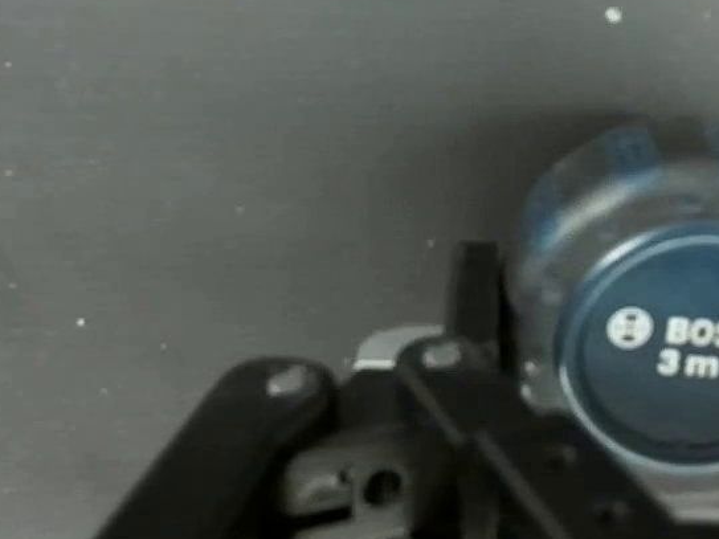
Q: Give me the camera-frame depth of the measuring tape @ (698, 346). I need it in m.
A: 0.138 meters
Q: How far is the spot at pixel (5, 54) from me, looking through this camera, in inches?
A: 7.0 inches
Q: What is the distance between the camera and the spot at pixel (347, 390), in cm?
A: 12.6 centimeters
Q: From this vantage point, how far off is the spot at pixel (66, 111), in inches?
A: 7.0 inches
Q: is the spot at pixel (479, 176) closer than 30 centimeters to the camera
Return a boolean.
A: true
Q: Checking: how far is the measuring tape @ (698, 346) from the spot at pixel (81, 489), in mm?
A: 126 millimeters
